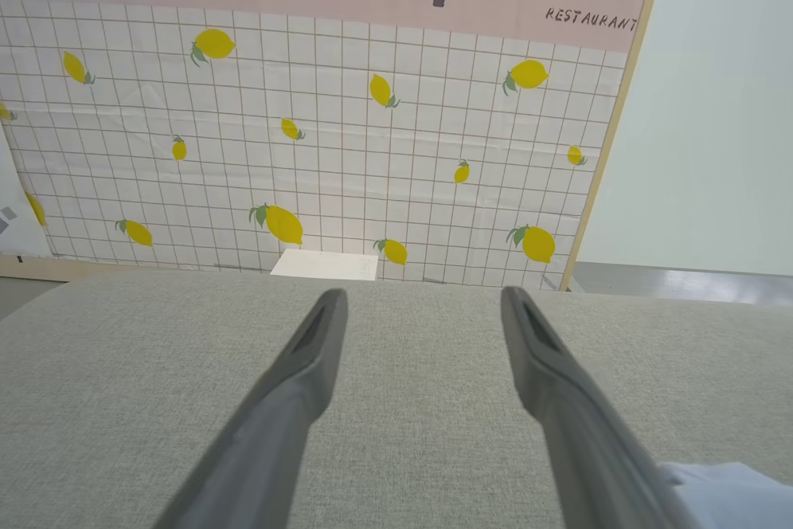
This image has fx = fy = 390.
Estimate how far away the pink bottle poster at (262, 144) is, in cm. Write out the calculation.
Physical size ≈ 126.5 cm
Edges: (9, 144), (604, 144)
Size in pixels = 604 − 9 = 595 px
Distance from the camera = focal length × physical size ÷ size in pixels = 390 × 126.5 ÷ 595 = 82.9 cm
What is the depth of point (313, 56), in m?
0.717
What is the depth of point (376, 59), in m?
0.720
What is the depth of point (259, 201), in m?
0.858
